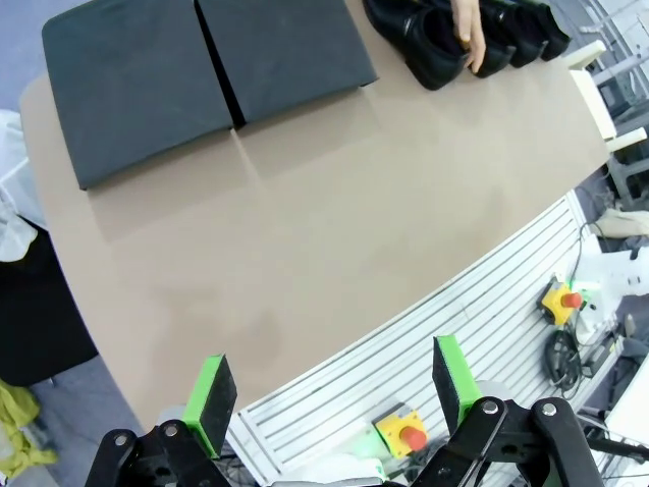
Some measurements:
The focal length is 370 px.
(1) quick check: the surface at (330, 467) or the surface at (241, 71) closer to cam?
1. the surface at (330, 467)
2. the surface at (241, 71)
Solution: 2.
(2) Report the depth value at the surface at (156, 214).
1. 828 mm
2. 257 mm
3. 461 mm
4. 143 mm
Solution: 3.
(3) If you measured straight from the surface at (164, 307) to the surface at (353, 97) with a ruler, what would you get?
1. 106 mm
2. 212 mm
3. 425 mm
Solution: 3.
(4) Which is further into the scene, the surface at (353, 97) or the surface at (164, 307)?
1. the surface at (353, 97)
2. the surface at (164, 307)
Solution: 1.
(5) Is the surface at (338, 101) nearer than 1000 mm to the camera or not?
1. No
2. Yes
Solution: 2.
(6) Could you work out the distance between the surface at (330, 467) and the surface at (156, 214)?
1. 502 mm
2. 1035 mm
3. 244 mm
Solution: 1.
